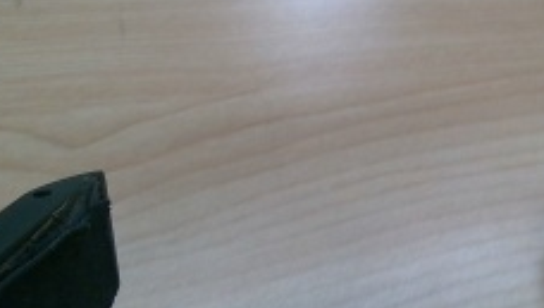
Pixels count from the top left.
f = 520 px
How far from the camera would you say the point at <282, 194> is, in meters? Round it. The point at <282, 194> appears at a camera distance of 0.15 m.
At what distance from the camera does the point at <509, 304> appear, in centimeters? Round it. The point at <509, 304> appears at a camera distance of 13 cm.
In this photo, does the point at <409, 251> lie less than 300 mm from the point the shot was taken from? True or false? True
